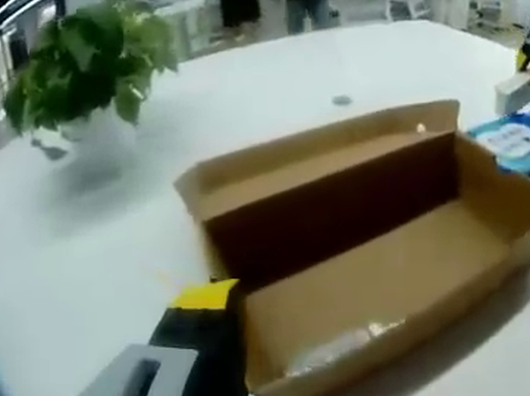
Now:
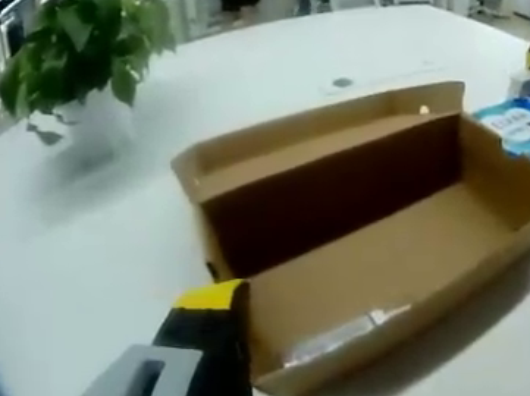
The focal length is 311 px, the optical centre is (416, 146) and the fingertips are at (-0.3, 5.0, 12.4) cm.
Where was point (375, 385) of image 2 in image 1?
[374, 394]
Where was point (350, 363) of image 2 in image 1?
[348, 373]
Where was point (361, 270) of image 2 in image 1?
[360, 285]
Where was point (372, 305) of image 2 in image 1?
[370, 318]
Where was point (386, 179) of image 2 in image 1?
[384, 197]
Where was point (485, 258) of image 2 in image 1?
[480, 273]
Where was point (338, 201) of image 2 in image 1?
[337, 219]
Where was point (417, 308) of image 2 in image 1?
[412, 322]
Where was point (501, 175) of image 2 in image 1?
[496, 191]
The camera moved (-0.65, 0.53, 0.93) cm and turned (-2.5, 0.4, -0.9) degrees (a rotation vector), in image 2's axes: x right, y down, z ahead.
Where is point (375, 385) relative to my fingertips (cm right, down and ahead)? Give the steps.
Same point in image 1: (374, 394)
Lens distortion: too large to triangulate
Estimated depth ~ 18.6 cm
Right of the camera ~ -3.2 cm
Down from the camera ~ 18.4 cm
From the fingertips = (right, down, depth) - fingertips = (-3.2, 18.4, 18.6) - (-0.3, 5.0, 12.4) = (-2.9, 13.4, 6.2) cm
Would the fingertips close on that exact spot? no
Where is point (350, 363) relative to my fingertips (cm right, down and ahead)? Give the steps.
Same point in image 1: (348, 373)
Lens distortion: too large to triangulate
Estimated depth ~ 16.9 cm
Right of the camera ~ -4.5 cm
Down from the camera ~ 14.6 cm
From the fingertips = (right, down, depth) - fingertips = (-4.5, 14.6, 16.9) - (-0.3, 5.0, 12.4) = (-4.2, 9.6, 4.5) cm
Would the fingertips close on that exact spot? no
